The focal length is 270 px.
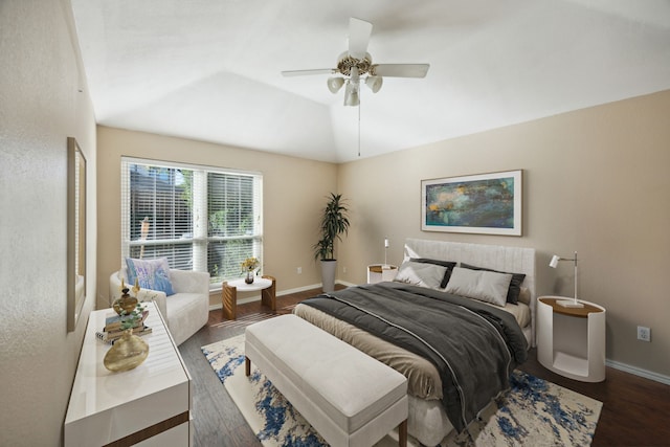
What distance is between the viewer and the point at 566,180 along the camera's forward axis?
2.92 metres

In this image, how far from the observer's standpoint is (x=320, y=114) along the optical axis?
13.8 feet

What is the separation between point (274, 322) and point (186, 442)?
111cm

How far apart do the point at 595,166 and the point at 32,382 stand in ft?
13.7

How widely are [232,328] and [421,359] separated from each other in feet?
8.56

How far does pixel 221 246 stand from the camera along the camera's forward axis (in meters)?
4.37

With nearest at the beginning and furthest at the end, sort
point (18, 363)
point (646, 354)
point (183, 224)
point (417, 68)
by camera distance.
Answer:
point (18, 363) → point (417, 68) → point (646, 354) → point (183, 224)

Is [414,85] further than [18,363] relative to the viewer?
Yes

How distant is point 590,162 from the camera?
2.77 metres

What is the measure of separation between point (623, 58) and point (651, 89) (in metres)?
0.52

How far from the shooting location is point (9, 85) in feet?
2.15

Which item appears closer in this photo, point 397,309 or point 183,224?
point 397,309

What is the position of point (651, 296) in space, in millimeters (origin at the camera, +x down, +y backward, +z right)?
(672, -2465, 2906)

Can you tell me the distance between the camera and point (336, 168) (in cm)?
581

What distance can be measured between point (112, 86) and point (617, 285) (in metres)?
5.18

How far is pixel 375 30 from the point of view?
2262mm

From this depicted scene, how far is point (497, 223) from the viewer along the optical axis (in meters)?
3.43

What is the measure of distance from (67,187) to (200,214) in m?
2.90

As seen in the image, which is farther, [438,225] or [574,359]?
[438,225]

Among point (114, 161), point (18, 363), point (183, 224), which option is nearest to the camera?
point (18, 363)

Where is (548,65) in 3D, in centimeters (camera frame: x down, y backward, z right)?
(-143, -243, 193)

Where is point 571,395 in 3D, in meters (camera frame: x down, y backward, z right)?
(1.43, -2.24, 1.97)

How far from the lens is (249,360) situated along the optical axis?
2.48 m
